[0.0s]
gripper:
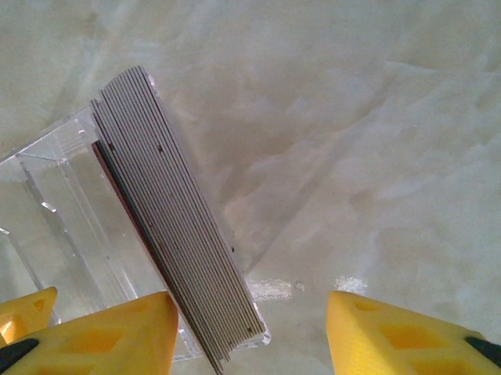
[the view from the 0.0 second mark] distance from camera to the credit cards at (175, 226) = 8.7 centimetres
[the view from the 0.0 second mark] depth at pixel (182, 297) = 8.9 centimetres
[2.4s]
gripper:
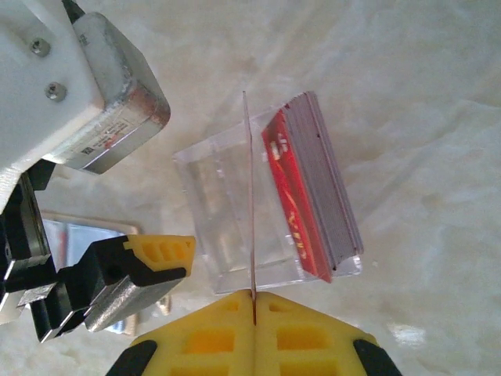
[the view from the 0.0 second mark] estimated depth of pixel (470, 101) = 14.6 centimetres
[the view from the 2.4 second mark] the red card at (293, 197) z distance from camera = 17.1 centimetres
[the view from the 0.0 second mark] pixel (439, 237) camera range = 15.9 centimetres
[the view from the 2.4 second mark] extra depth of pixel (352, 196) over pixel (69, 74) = 13.4 centimetres
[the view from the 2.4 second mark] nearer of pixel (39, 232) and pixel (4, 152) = pixel (4, 152)
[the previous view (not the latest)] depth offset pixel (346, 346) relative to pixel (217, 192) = -8.9 centimetres
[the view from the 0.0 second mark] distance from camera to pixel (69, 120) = 16.8 centimetres
